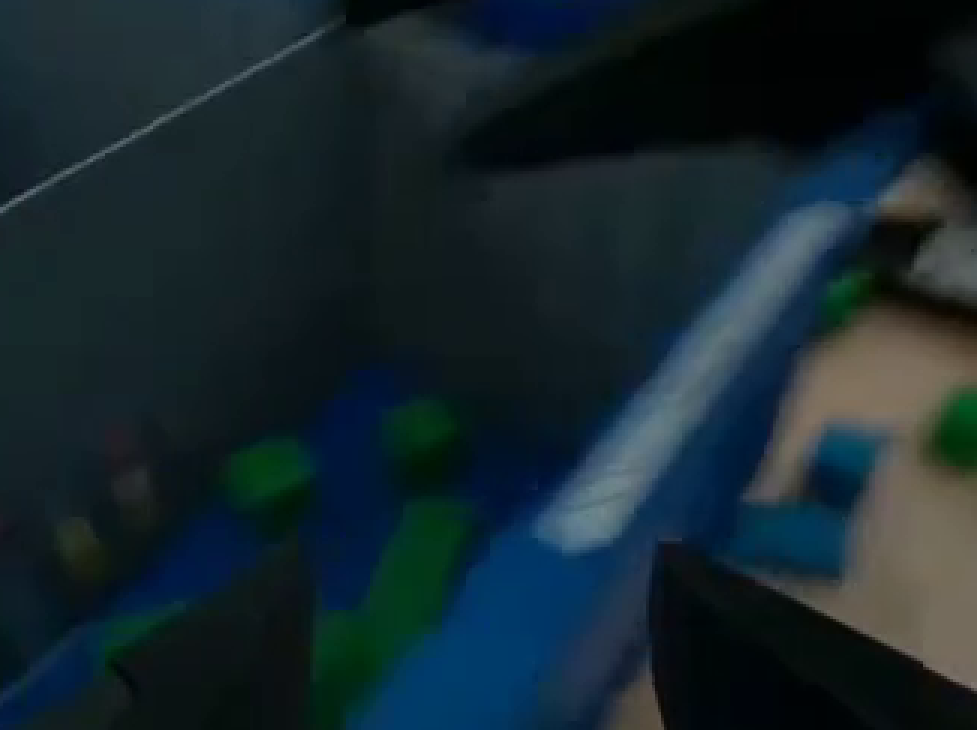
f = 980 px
After rotating the photo 90 degrees clockwise, is the narrow green block at (425, 440) higher or lower than the small green cube at (972, 431)? Higher
To slide the small green cube at (972, 431) toward the narrow green block at (425, 440), which way do I push it, right or left, from the camera's view? Left
